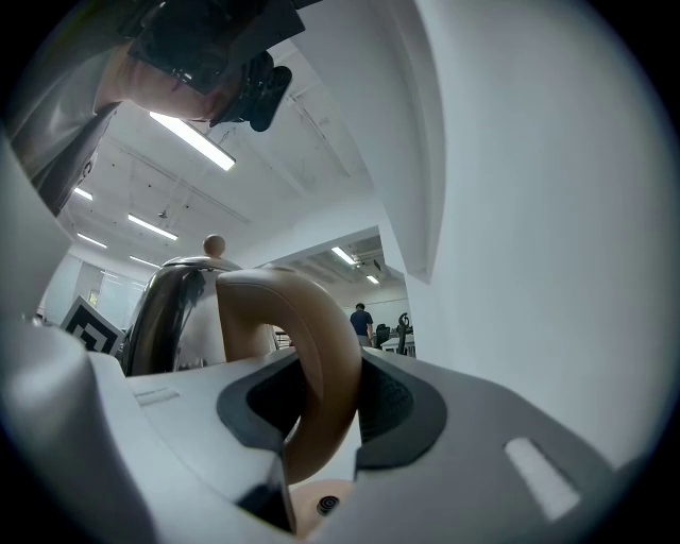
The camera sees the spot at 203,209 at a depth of 2.51 m.
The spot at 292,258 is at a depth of 2.39 m.
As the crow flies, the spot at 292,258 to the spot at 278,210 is 1.05 m.
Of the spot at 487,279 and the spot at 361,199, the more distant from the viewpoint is the spot at 361,199.
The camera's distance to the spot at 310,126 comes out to 1.54 m.
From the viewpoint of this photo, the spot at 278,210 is 2.75 m away.
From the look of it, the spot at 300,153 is 1.88 m from the camera.
